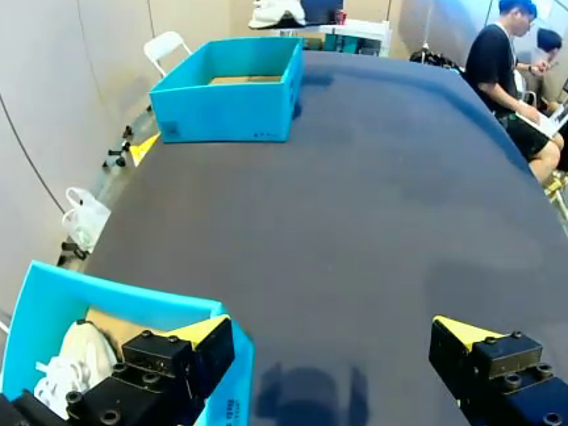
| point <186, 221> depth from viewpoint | 46 centimeters |
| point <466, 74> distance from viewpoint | 117 centimeters |
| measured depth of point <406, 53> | 196 centimeters |
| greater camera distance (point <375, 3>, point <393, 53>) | point <393, 53> |
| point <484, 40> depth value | 96 centimeters |
